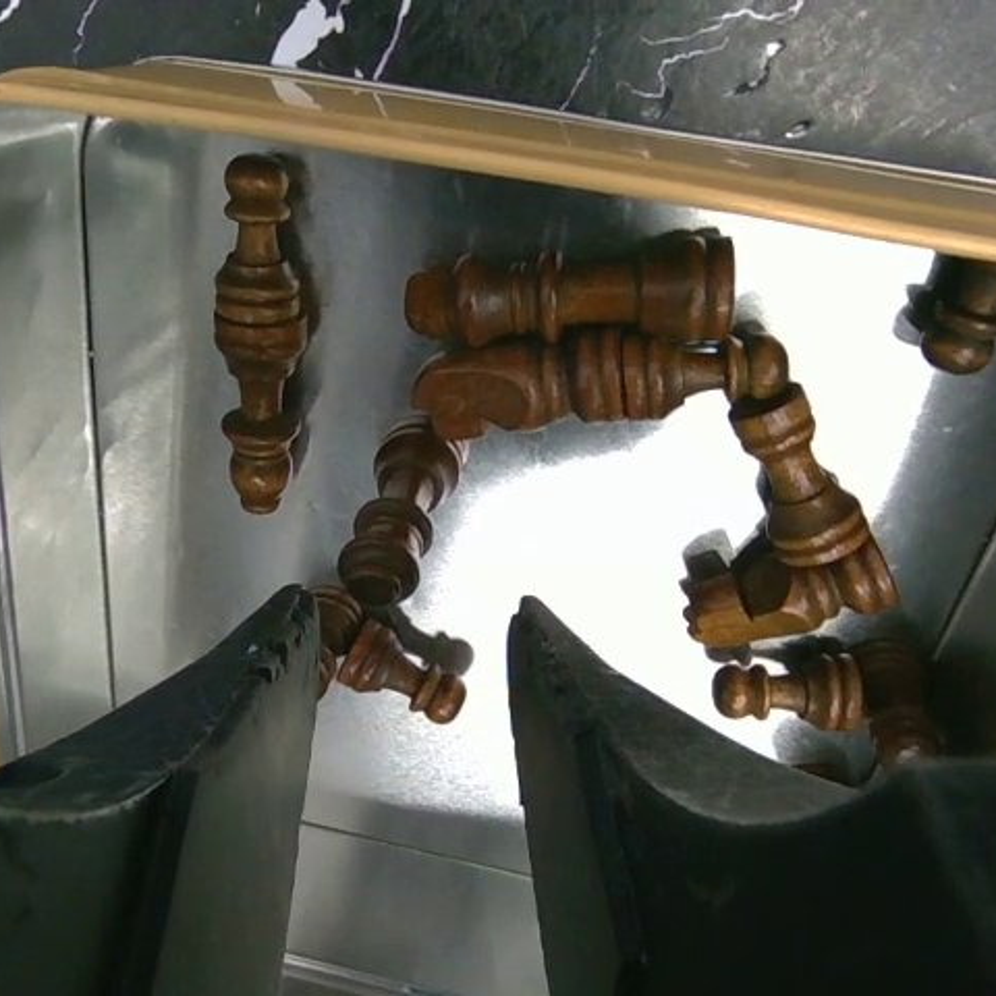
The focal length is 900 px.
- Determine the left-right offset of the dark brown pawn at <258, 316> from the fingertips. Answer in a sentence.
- I need to move sideways to line up with the dark brown pawn at <258, 316>, and the move is 2.7 centimeters left.
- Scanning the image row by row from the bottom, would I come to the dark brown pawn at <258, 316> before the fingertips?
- No.
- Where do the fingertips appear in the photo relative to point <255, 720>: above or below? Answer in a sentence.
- In the photo, the fingertips are above point <255, 720>.
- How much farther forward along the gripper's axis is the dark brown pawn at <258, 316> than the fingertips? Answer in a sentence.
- Moving straight along its axis, the tool tip reaches the level of the dark brown pawn at <258, 316> after 4.5 centimeters.
